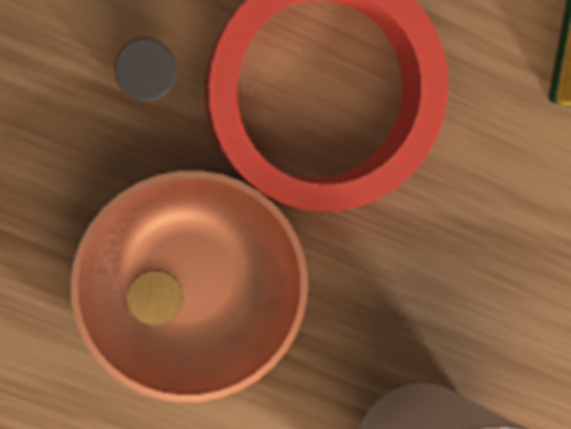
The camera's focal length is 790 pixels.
> How far does the cylinder at (145, 70) lie from the point of view of this shot (metres)? Answer in JSON.
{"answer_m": 0.296}
> farther from camera: the point at (392, 0) or the point at (450, 362)? Answer in JSON.
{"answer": "point at (450, 362)"}
> Determine the distance from the point at (307, 377) to the cylinder at (145, 70). Give it in metres. Answer in JSON.
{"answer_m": 0.161}
> How far away from the viewer does the coin at (154, 296) sit (metres)? Answer in JSON.
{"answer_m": 0.341}
> How far away from the viewer does the bowl at (214, 272) sit (metres)? Answer in JSON.
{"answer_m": 0.347}
> how far is it the bowl at (214, 272) to the coin at (154, 296)
Give it in metres. Answer in JSON.
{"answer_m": 0.029}
> In the actual world, the point at (81, 379) is how far from the point at (392, 0) (metres)? Answer in JSON.
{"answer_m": 0.209}
> Give me the range from the camera to the point at (81, 379). Give it in metres. Answer in JSON.
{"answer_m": 0.348}
